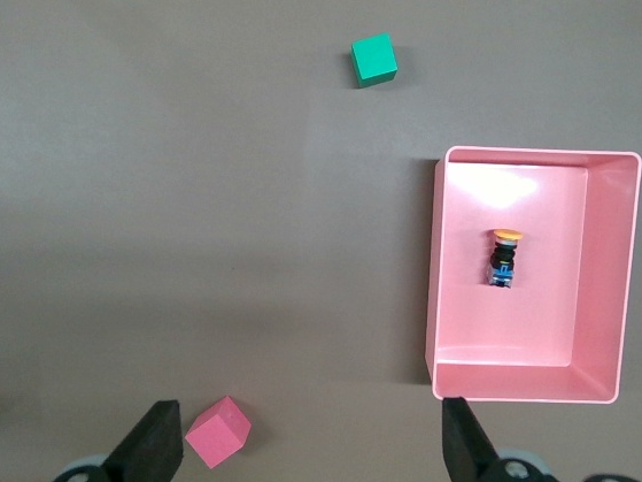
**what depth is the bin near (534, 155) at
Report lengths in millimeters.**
Close to 576 mm.

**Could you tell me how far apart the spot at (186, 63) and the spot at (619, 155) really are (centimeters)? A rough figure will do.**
Roughly 59 cm in a straight line.

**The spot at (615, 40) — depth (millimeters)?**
Around 599 mm.

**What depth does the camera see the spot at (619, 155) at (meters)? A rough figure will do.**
0.53 m, roughly.

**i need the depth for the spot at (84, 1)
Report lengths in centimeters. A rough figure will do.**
It's 63 cm away.

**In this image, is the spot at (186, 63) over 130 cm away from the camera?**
nope

